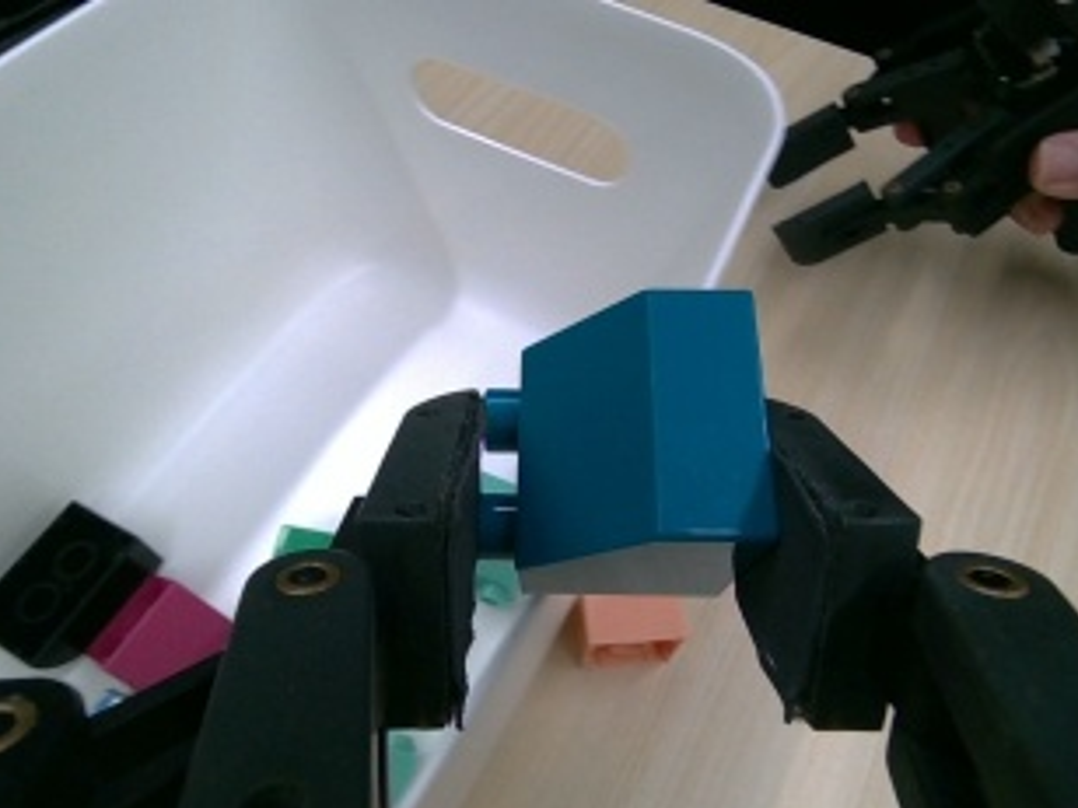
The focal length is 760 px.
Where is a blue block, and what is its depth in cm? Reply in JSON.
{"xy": [642, 428], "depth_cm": 9.2}
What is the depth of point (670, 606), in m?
0.25
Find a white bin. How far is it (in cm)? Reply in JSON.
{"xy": [169, 253], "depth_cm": 26.2}
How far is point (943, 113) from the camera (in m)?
0.32
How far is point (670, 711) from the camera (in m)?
0.26
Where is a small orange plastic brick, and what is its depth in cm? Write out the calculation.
Location: (631, 624)
Edges: (579, 631), (687, 631)
Apparent size = 687 - 579 = 108 px
Actual size ~ 3.5 cm
Distance = focal length * actual size / apparent size = 760 * 3.5 / 108 = 24.6 cm
